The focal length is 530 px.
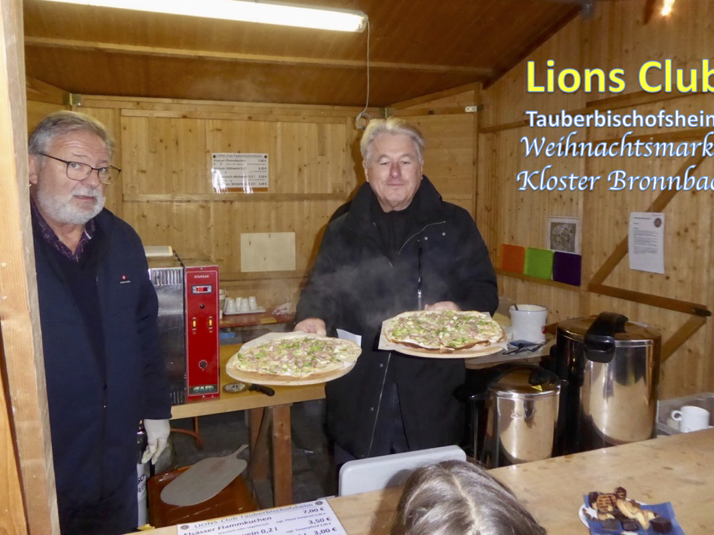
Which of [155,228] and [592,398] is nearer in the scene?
[592,398]

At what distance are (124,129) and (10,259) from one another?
5765mm

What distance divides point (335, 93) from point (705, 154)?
391cm

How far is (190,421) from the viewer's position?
5204mm

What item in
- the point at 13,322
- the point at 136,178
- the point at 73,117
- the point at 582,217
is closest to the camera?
the point at 13,322

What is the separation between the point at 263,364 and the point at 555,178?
3.88m

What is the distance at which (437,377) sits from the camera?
2.20 metres

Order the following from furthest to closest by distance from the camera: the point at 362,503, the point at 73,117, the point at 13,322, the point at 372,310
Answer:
the point at 372,310, the point at 73,117, the point at 362,503, the point at 13,322

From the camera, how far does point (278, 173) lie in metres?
6.52

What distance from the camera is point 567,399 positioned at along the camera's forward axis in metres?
2.30

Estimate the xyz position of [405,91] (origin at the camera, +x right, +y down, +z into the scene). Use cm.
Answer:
(56, -204, 612)

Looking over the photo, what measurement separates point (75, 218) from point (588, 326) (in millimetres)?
2141

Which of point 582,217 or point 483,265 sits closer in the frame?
point 483,265

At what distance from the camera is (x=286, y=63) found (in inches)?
208

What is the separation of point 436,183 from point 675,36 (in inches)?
107

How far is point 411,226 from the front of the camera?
232 cm

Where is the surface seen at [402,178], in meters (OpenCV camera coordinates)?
(0.19, -0.37, 2.22)

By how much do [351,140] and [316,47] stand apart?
1.71 m

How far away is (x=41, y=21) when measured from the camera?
425cm

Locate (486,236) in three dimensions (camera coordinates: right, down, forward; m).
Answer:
(1.47, -0.36, 6.06)

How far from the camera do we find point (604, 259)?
4.56m

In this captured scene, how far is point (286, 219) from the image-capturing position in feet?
21.6
